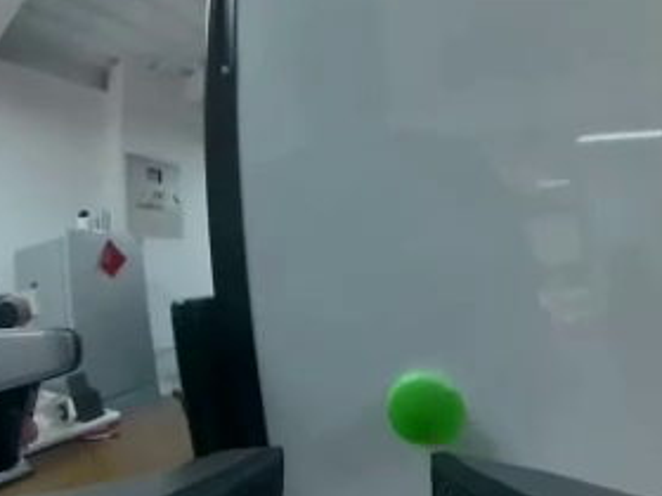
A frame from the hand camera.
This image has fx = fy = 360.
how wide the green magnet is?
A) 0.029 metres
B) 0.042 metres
A) 0.029 metres
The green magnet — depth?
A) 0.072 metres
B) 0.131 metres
B) 0.131 metres
